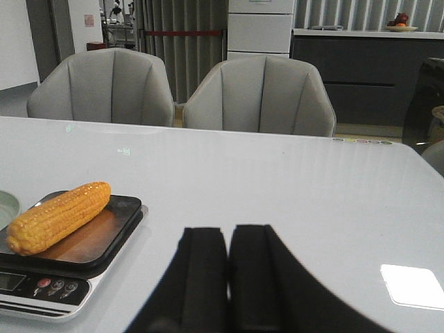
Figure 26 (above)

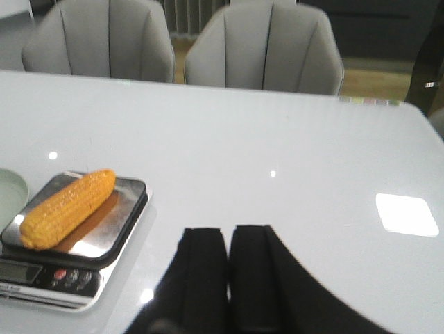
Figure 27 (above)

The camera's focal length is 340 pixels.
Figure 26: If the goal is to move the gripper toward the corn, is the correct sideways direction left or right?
Left
